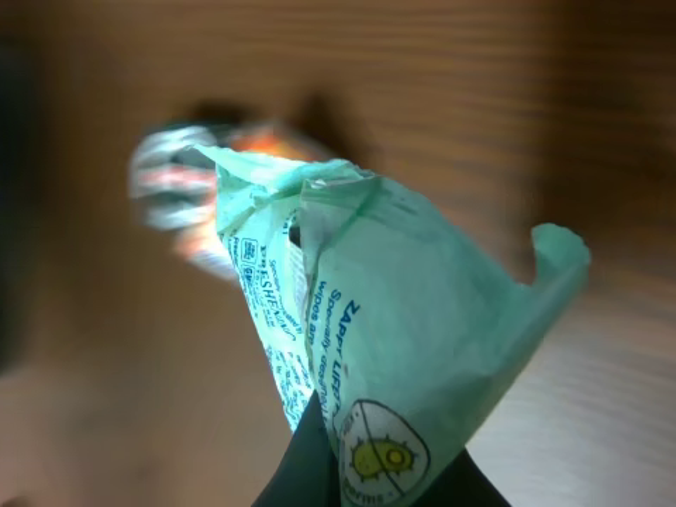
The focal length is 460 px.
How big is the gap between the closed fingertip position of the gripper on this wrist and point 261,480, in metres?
0.239

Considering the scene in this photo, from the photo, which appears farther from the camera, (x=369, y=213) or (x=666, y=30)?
(x=666, y=30)

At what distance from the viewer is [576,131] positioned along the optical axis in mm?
172

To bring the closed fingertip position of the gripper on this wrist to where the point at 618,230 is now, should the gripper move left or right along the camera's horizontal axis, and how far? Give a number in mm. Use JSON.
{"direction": "right", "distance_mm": 102}

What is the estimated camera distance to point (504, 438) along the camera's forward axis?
20.2 centimetres

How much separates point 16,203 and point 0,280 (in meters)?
0.074

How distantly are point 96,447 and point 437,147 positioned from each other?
1.325 feet

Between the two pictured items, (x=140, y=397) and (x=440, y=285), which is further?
(x=140, y=397)

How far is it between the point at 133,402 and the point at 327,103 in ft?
0.948

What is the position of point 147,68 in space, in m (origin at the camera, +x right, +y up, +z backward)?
(-0.129, 0.126, -0.315)

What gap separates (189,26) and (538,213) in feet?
0.783

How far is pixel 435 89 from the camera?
0.202 metres

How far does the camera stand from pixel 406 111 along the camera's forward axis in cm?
21.1

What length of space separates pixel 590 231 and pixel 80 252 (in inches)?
15.04

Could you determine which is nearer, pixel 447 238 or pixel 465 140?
pixel 447 238

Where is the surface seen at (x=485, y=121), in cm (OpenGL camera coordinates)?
(6.3, 5.6, -19.1)

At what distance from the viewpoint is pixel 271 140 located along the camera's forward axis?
259 millimetres

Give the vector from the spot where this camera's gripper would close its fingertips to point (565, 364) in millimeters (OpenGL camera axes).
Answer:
(90, -11, -89)

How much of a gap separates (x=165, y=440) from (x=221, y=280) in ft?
0.491

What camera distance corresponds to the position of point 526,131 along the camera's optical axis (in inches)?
7.18

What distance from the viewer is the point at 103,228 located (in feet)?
1.207

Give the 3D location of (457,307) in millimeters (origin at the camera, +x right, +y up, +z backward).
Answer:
(18, -8, -68)

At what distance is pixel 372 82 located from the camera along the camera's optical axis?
8.63 inches

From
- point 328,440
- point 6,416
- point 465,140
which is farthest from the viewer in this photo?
point 6,416

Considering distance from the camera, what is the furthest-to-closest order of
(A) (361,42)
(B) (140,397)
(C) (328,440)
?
(B) (140,397), (A) (361,42), (C) (328,440)

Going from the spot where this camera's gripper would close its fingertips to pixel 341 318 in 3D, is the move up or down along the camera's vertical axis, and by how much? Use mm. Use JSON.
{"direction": "up", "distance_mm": 24}

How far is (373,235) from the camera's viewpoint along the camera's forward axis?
7.6 cm
